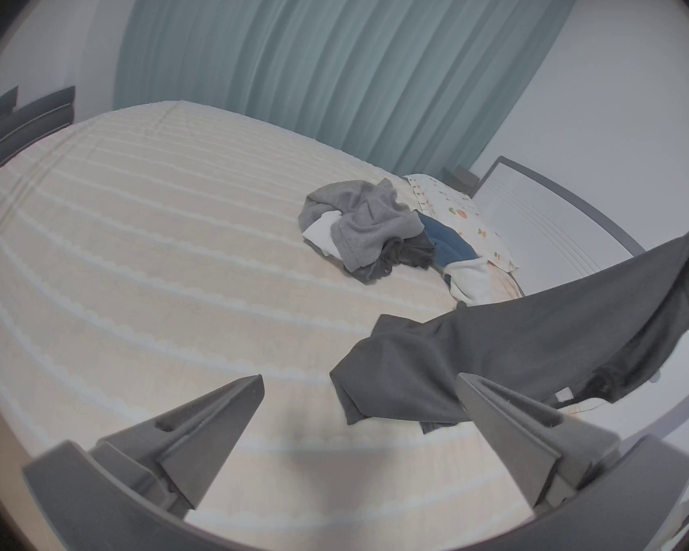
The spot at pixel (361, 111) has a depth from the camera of 1179 millimetres.
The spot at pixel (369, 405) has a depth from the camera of 200 millimetres.
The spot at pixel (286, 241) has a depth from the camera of 373 millimetres.
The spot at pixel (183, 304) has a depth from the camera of 220 millimetres.
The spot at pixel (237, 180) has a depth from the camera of 448 millimetres.
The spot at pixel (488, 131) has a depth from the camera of 1129 millimetres.
